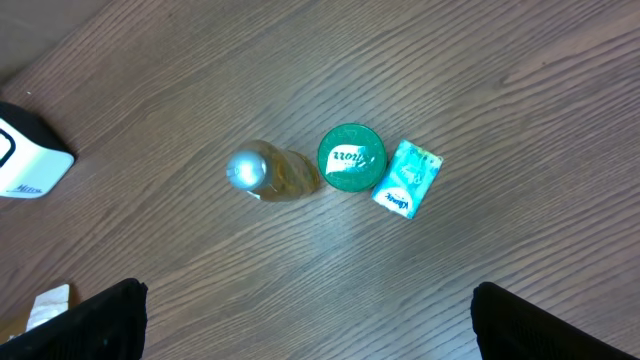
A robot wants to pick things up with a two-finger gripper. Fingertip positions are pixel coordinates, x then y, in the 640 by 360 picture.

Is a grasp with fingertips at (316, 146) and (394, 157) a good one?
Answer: No

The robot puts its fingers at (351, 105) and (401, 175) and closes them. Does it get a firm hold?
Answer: No

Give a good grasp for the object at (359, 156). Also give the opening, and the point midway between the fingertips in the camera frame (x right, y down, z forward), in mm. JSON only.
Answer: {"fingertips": [[347, 121], [360, 198]], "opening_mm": 79, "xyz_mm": [37, -19, 326]}

